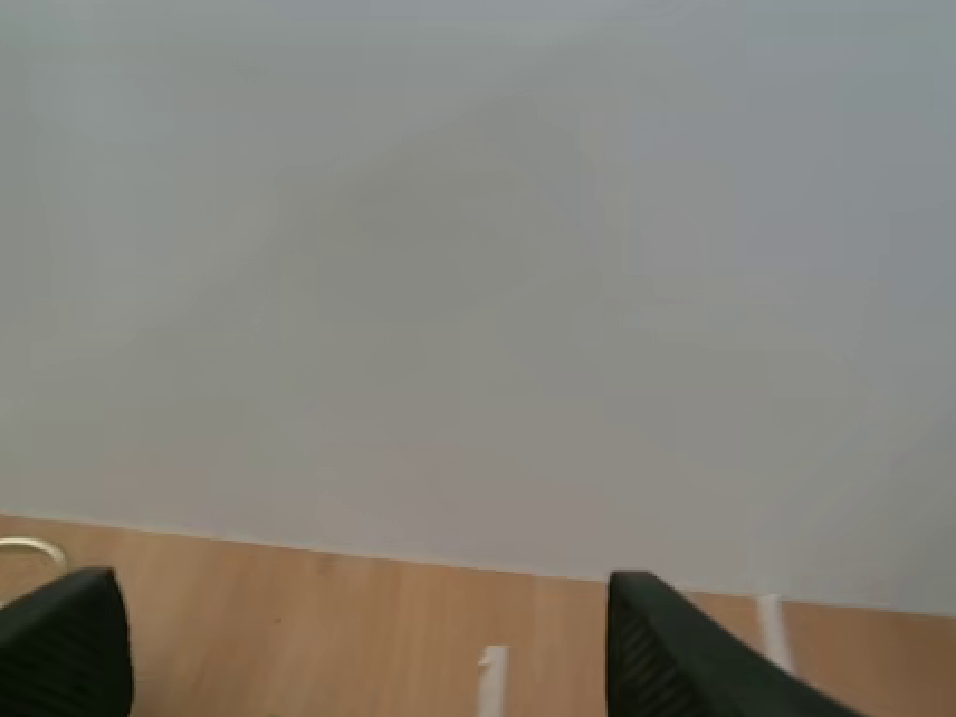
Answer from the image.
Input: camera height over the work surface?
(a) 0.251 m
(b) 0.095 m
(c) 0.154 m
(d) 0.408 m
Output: d
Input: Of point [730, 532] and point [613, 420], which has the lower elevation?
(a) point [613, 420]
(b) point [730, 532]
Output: b
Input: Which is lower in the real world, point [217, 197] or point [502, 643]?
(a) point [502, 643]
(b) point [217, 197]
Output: a
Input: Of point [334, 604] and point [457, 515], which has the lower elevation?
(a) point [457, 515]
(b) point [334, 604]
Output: b
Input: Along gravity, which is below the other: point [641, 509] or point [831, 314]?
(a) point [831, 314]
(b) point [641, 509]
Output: b
